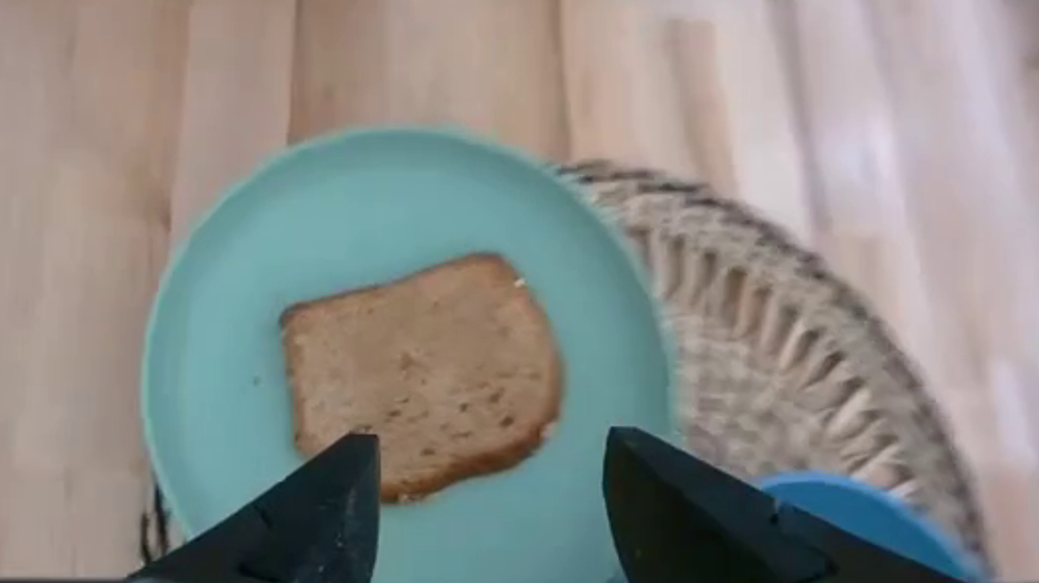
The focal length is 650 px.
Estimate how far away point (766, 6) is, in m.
0.378
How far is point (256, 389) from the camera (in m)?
0.228
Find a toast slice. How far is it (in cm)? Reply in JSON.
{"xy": [427, 377], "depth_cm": 24.4}
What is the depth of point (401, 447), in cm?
23.5
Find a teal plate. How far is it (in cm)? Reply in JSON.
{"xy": [225, 351], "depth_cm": 22.7}
